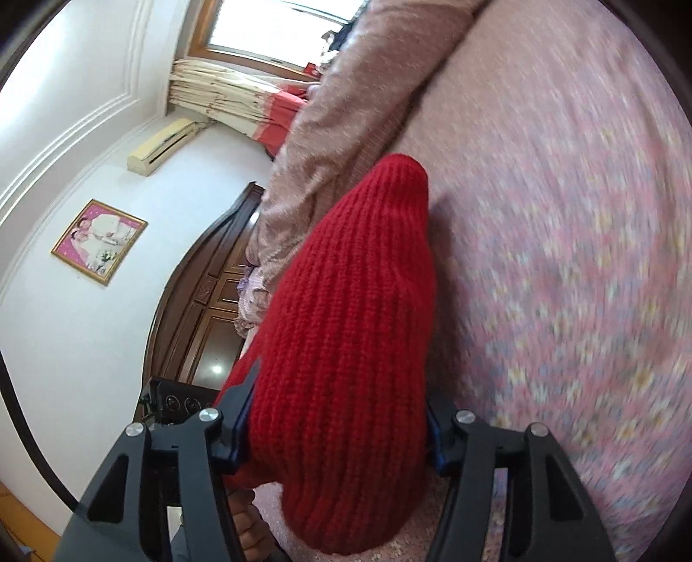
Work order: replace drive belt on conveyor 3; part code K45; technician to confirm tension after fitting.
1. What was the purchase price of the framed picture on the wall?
The photo cannot show its price
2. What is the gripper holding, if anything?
A red ribbed knitted item
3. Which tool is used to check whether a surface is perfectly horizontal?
A spirit level
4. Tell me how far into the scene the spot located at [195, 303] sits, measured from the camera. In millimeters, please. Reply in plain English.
Close to 1418 mm.
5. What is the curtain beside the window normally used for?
Blocking light and providing privacy
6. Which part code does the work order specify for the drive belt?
K45
